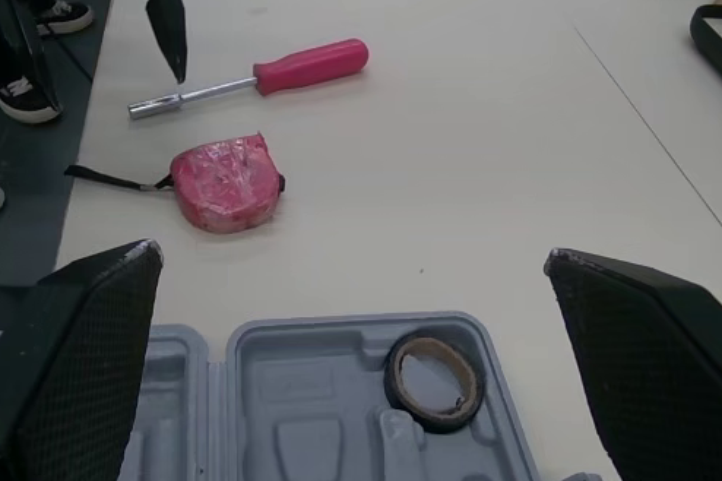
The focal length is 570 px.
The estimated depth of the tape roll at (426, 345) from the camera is 26.0cm.
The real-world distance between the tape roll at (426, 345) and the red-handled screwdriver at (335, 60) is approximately 21.8cm.
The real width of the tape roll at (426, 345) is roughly 4.4cm.
